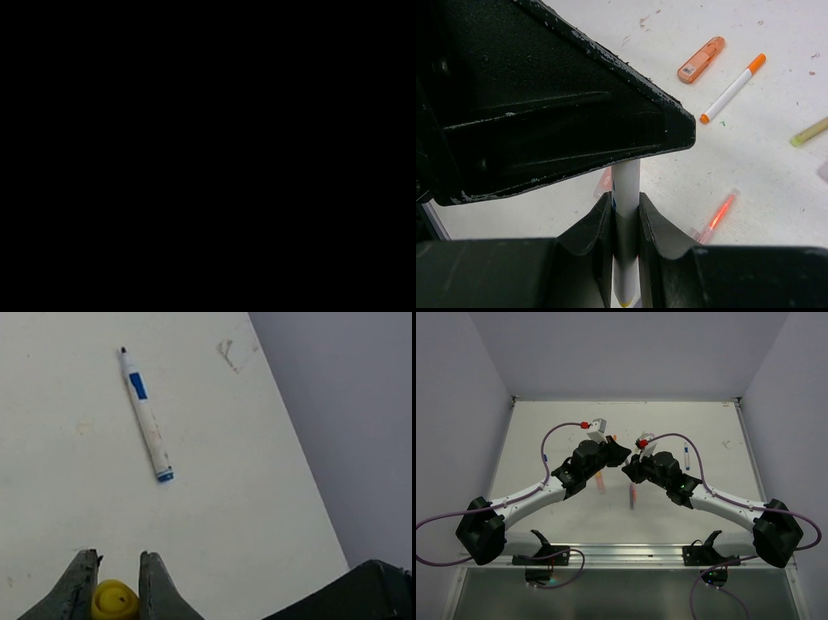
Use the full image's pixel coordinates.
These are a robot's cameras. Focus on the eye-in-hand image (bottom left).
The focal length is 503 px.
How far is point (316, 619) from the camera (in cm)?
14.7
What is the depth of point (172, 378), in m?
0.541
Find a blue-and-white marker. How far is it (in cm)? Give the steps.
Pixel: (148, 414)
Edge pixels: (123, 347), (167, 480)
Size in pixels = sqrt((167 - 123)^2 + (480 - 347)^2) = 140 px
Real size ≈ 14.1 cm
Depth = focal length * real size / size in pixels = 503 * 14.1 / 140 = 50.7 cm
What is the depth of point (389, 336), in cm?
63.4
